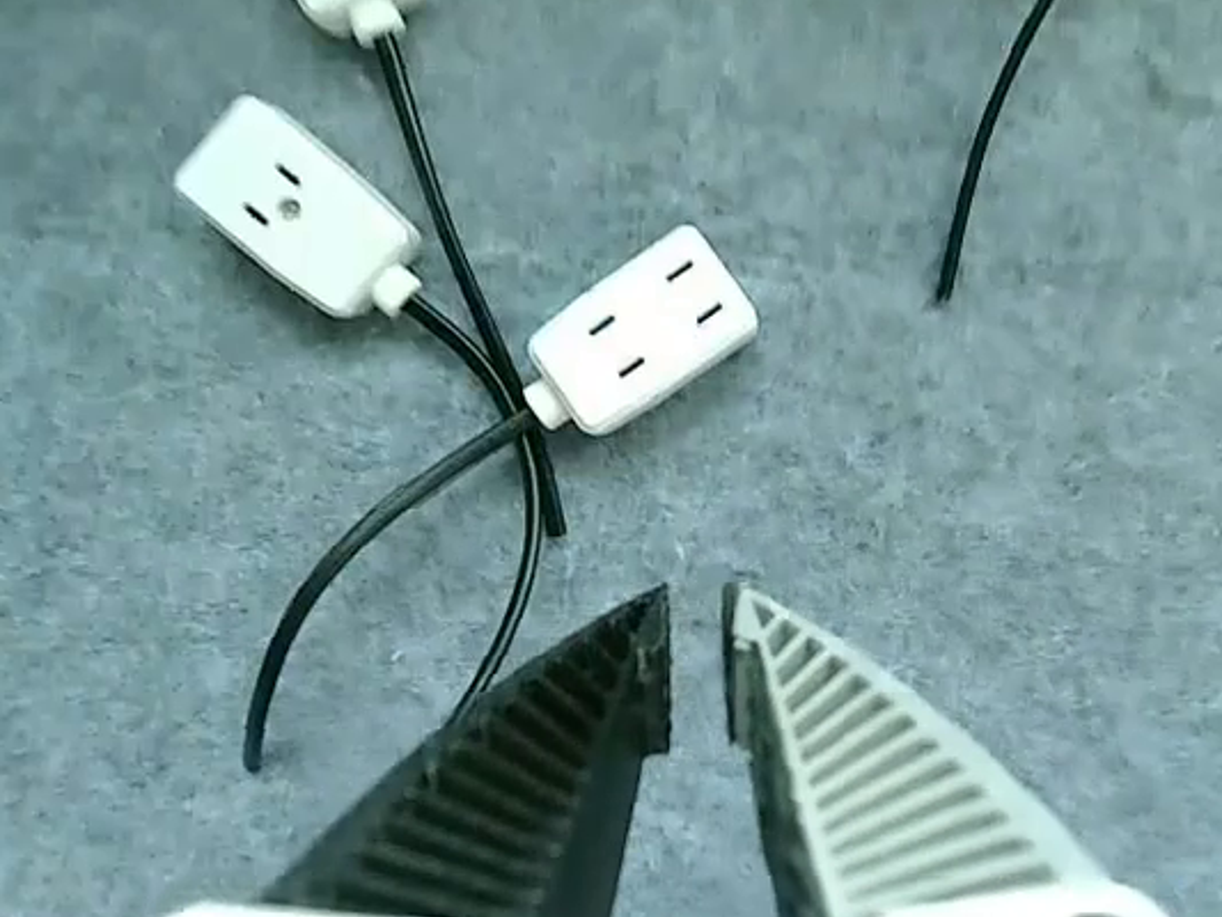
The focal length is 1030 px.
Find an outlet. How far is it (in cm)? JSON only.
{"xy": [659, 322], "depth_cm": 24.2}
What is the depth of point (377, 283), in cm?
24.9
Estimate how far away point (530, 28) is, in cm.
26.4
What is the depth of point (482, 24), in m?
0.264
